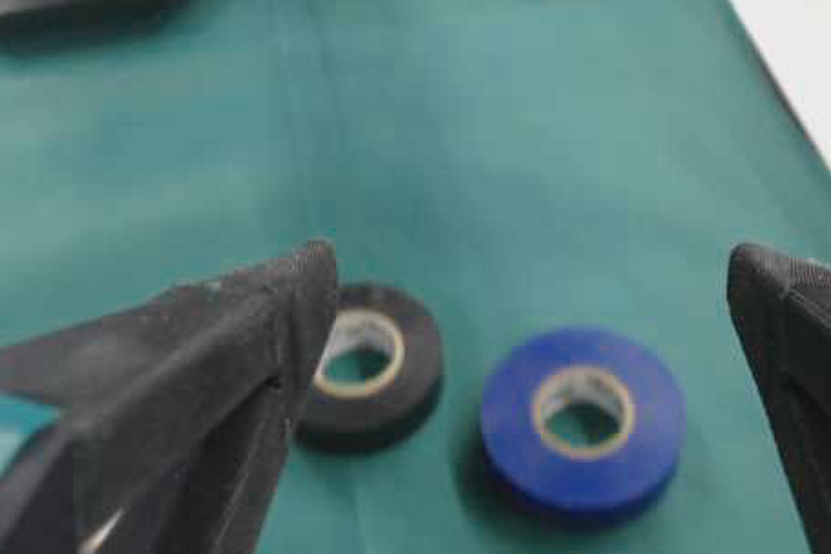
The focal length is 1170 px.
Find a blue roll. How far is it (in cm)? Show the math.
Position in the image: (603, 483)
Edges: (482, 399), (679, 449)
Size in pixels = √((679 - 482)² + (449 - 399)²) = 203 px
Real size ≈ 7.4 cm
Depth = focal length · real size / size in pixels = 1170 · 7.4 / 203 = 42.7 cm
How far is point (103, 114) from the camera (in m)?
0.552
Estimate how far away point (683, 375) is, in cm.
46.1
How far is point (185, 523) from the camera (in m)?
0.130
